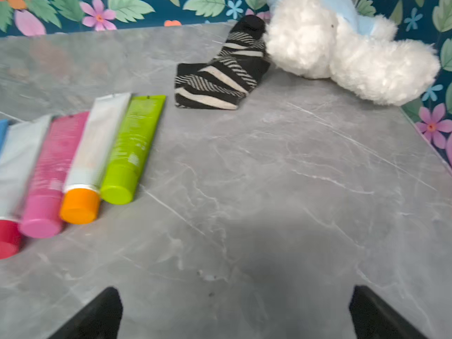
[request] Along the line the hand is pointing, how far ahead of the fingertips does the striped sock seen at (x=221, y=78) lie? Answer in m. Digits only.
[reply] 0.267
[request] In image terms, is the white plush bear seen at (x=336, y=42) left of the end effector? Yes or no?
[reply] No.
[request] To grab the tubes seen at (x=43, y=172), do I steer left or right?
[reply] left
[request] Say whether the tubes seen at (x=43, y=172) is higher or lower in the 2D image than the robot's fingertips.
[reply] Higher.
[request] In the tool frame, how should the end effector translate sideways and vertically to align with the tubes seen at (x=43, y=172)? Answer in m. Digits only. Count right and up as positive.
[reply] [-0.187, -0.023]
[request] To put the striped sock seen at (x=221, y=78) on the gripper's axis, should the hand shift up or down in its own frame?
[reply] up
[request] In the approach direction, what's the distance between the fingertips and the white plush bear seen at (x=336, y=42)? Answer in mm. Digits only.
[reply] 240
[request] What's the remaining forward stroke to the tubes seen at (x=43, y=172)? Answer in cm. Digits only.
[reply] 14.6
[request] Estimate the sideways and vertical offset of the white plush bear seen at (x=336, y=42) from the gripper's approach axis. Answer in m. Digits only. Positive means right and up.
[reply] [0.124, 0.087]
